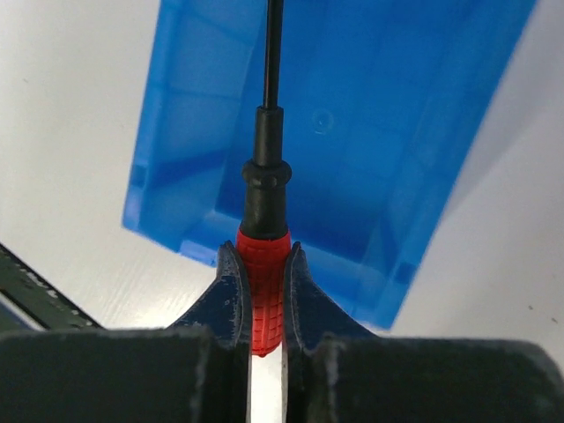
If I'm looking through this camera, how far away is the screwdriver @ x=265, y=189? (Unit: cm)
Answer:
Looks like 12 centimetres.
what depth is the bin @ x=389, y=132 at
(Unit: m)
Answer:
0.27 metres, roughly.
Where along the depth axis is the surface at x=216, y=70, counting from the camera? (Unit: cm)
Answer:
23 centimetres, roughly.
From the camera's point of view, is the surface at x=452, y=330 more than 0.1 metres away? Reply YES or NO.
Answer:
YES
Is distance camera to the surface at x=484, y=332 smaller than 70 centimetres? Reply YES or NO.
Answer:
YES
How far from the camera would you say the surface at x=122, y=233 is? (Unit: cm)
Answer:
Close to 35 centimetres.
